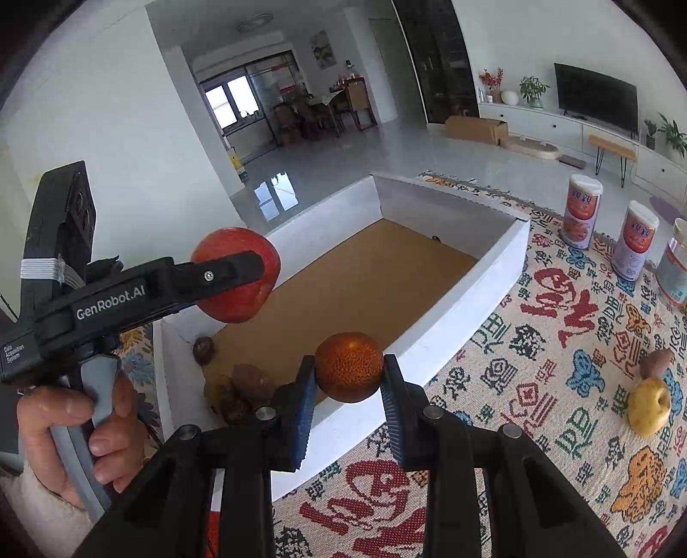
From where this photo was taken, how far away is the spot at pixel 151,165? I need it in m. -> 1.24 metres
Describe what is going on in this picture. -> Two black grippers, one held by a hand, each hold a round fruit near an open white box on a patterned cloth in a bright living room.
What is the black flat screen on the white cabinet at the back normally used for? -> It is normally used for watching programmes and videos.
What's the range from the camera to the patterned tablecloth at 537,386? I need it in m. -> 0.22 metres
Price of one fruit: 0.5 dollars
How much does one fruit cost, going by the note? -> 0.5 dollars
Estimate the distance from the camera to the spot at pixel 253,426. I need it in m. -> 0.07 metres
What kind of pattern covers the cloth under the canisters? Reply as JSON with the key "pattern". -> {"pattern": "colourful Chinese-style characters and motifs"}
